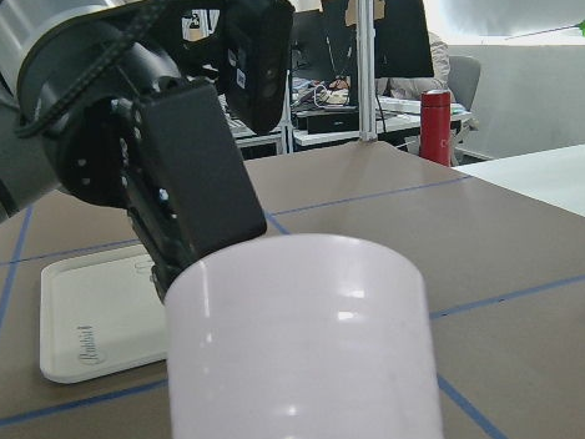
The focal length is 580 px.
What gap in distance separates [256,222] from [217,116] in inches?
1.86

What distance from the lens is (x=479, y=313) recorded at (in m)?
0.618

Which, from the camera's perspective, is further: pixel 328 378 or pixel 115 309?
pixel 115 309

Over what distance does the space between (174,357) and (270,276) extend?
34 millimetres

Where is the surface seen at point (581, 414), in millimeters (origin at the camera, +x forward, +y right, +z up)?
(463, 224, -151)

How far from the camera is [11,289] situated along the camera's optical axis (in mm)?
756

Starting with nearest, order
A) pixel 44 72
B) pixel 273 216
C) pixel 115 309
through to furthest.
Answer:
1. pixel 44 72
2. pixel 115 309
3. pixel 273 216

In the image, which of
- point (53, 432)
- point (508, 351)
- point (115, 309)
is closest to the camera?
point (53, 432)

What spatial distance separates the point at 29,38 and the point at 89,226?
2.388 ft

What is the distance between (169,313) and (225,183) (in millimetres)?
91

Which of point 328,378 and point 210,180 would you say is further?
point 210,180

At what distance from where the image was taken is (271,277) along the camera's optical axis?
13.8cm

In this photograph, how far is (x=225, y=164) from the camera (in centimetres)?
23.8

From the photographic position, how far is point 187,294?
0.483 feet

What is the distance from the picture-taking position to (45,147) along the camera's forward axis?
278 millimetres

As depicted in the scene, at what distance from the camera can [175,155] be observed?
22.9 cm

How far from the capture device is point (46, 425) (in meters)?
0.488

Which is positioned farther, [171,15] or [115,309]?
[115,309]

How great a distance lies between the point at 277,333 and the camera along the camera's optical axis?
132mm

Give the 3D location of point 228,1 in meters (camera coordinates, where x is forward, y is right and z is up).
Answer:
(0.302, -0.034, 0.115)

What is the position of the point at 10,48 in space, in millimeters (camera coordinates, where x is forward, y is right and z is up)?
(304, -153, 93)

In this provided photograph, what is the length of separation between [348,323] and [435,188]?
93.4cm

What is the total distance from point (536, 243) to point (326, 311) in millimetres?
711
